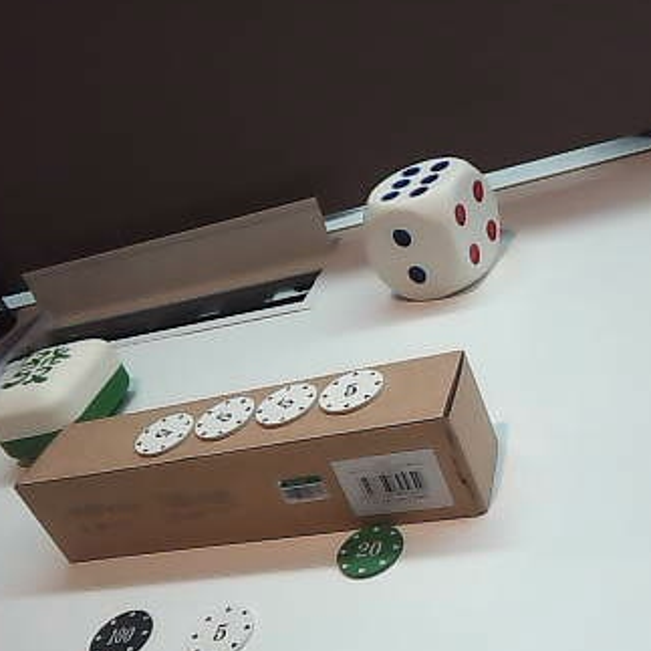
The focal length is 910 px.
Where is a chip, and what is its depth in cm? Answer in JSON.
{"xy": [369, 553], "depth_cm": 50.3}
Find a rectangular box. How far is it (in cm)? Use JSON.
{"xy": [258, 476], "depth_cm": 52.0}
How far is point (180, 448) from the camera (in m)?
0.537
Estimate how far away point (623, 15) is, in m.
0.710
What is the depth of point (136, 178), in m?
0.919
